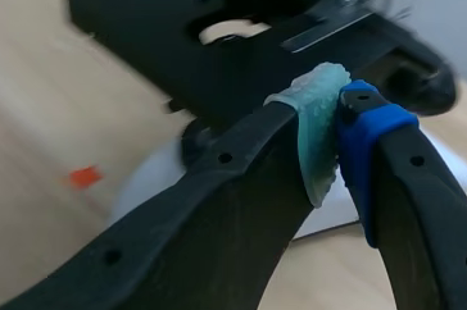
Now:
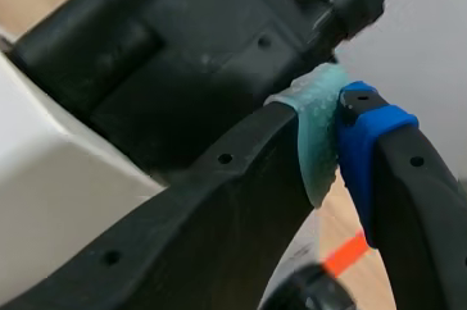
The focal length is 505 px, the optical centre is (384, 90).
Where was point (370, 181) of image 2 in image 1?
on the gripper
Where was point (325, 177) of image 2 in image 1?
on the gripper
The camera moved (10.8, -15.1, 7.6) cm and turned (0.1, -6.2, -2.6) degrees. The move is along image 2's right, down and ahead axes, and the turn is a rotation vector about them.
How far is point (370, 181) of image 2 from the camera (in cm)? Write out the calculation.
In image 1: it moves with the camera, so can't triangulate
Estimated depth ~ 10.2 cm
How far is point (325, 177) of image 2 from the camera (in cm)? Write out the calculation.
In image 1: it moves with the camera, so can't triangulate
Estimated depth ~ 12.1 cm
